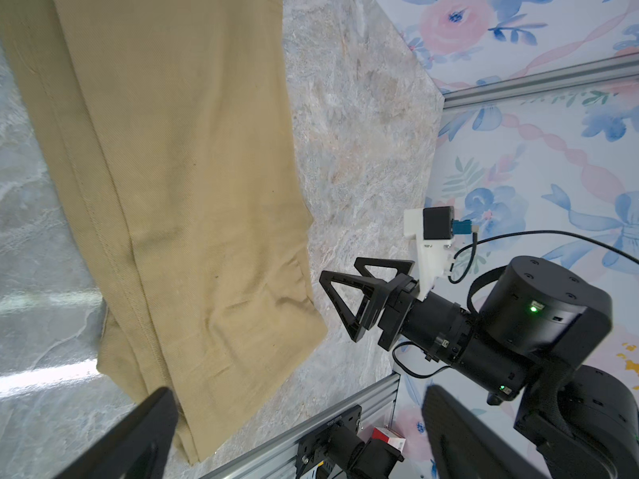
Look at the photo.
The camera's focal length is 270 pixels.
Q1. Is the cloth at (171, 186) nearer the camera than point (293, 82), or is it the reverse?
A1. the cloth at (171, 186)

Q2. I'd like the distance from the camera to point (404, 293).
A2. 26.8 cm

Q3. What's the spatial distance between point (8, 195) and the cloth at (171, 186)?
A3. 11.5 cm

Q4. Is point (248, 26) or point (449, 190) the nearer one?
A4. point (248, 26)

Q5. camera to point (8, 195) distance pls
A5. 18.2 cm

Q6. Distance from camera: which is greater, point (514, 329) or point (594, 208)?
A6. point (594, 208)

